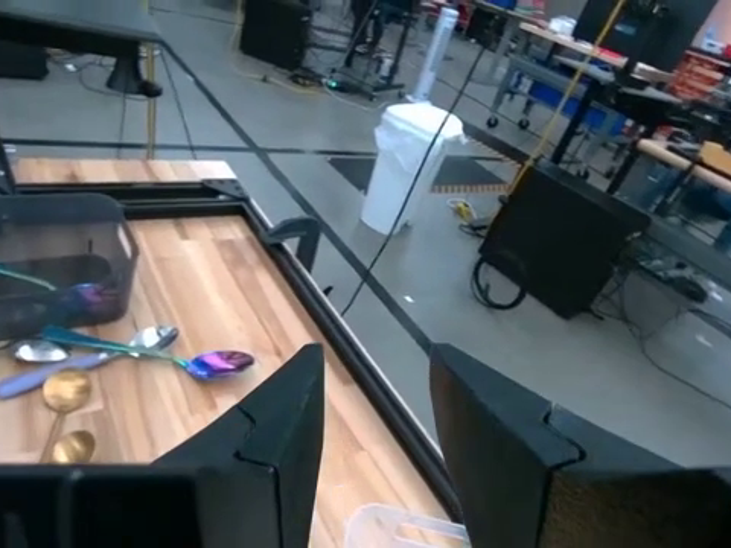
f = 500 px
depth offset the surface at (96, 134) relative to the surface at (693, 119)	0.37 m
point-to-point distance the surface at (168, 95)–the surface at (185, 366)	3.60 m
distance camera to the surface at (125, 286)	0.51 m
